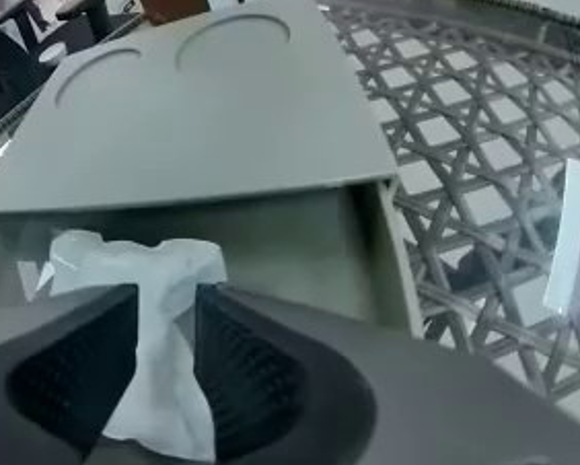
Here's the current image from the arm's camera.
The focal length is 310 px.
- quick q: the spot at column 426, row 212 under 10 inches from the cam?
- Yes.
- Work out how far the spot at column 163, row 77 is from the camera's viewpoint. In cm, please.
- 16.9 centimetres.
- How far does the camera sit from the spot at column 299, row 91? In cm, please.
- 15.1 centimetres.
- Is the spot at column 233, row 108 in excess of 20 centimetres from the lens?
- No.
